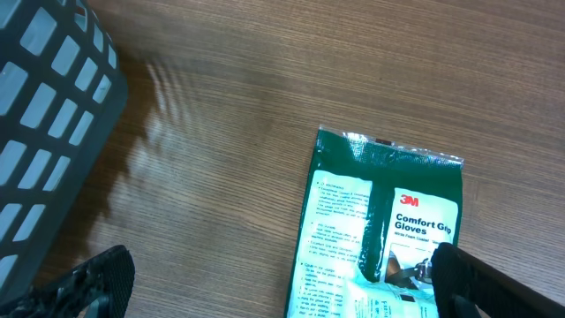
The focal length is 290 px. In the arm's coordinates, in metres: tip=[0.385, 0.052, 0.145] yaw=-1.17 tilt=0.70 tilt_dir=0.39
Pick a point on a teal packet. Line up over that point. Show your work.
Teal packet: at (383, 204)
Spot straight below the gripper: (278, 243)
Offset right in the picture: about 0.090 m
Offset up in the picture: about 0.033 m
Picture right, in the arm's axes = (cos(yaw), sin(yaw)) = (cos(-1.17), sin(-1.17)) = (0.390, -0.921)
Picture up, in the arm's axes = (-sin(yaw), cos(yaw)) = (0.921, 0.390)
Move = offset right * picture right + offset up * picture up = 0.090 * (0.390, -0.921) + 0.033 * (0.921, 0.390) = (0.065, -0.070) m
New position = tip + move = (0.385, 0.052) + (0.065, -0.070) = (0.450, -0.018) m
Length of the move = sqrt(0.065^2 + (-0.070)^2) = 0.096 m
Lined up before moving (within 0.02 m)? 0.096 >= 0.02, so no
